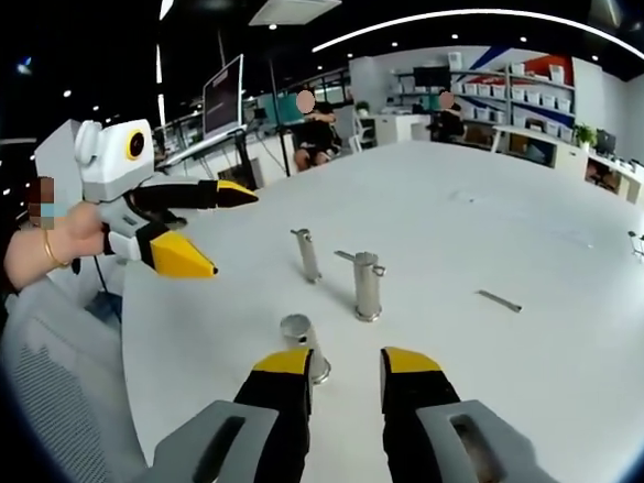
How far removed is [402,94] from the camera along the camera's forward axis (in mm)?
4462

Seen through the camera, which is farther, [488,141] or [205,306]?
[488,141]

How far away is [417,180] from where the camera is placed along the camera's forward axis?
1.602ft

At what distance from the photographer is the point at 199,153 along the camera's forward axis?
591mm

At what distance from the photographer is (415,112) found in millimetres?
3478

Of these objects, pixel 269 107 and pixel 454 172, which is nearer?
pixel 454 172

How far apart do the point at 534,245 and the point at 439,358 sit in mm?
241

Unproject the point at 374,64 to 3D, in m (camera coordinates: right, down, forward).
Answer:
(1.217, -4.355, 4.380)

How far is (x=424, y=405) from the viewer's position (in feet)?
0.175

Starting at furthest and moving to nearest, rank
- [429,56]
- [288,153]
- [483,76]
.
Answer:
[429,56], [483,76], [288,153]

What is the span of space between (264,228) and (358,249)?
0.180 metres

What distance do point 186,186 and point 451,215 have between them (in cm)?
37.2

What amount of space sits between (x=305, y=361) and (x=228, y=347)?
14.5 cm

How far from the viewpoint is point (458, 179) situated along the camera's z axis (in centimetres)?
46.6

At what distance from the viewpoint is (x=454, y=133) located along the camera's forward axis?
331.2cm

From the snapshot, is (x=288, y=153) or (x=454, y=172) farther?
(x=288, y=153)

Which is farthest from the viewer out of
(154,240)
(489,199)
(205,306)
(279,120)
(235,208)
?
(279,120)

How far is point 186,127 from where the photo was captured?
3.669 m

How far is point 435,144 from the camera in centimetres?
85.9

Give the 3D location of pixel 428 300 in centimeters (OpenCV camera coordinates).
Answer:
(10.4, 5.8, 20.6)

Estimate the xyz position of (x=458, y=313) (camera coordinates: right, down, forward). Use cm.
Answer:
(12.8, 6.7, 18.5)

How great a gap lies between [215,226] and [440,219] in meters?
0.424

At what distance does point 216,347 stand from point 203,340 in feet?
0.069
